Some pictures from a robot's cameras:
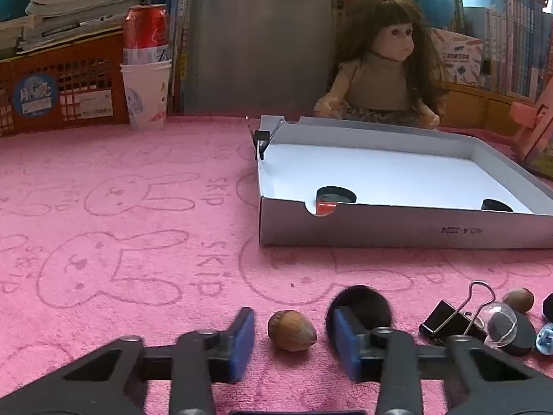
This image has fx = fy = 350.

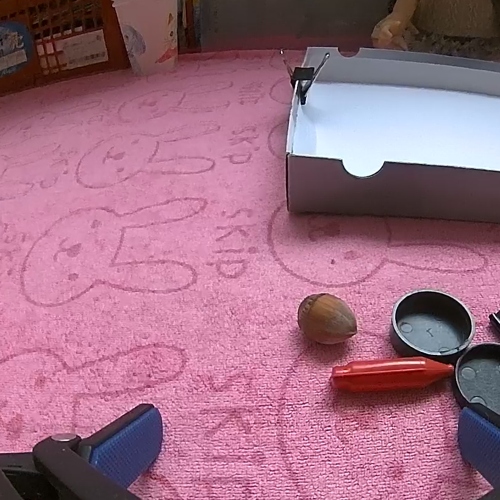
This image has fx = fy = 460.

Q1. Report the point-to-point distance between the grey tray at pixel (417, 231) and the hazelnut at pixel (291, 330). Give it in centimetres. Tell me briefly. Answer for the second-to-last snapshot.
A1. About 12.8 cm, straight-line.

